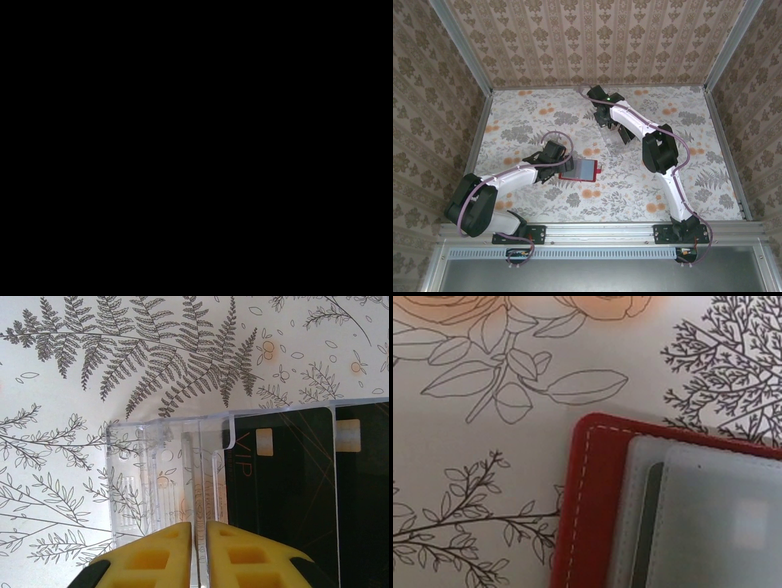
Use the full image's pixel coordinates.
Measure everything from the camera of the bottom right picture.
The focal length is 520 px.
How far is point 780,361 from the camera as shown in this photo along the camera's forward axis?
0.471ft

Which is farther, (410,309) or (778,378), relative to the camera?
(778,378)

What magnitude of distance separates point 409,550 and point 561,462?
41 millimetres

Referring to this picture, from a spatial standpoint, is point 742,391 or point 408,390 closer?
point 408,390

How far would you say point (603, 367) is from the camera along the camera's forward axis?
0.131 metres

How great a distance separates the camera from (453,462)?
0.396 ft

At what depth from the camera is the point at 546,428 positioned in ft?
0.416

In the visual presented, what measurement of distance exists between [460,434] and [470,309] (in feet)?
0.101

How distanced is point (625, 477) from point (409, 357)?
2.36 inches

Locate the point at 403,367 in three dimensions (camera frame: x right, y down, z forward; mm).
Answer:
(-44, -18, 119)

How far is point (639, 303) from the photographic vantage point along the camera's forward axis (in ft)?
0.442

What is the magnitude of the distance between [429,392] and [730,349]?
7.8 centimetres

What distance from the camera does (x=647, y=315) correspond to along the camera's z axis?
13.5 cm

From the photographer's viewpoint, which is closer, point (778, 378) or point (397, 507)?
point (397, 507)

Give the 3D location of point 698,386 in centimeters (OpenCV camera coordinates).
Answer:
(2.8, -1.4, 13.7)

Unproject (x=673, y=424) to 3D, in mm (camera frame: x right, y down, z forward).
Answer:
(21, -5, 135)

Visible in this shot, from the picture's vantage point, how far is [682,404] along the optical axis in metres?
0.136

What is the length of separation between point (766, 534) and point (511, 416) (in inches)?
2.81

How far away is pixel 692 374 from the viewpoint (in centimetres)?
13.7

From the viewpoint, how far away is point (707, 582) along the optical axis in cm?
13.5
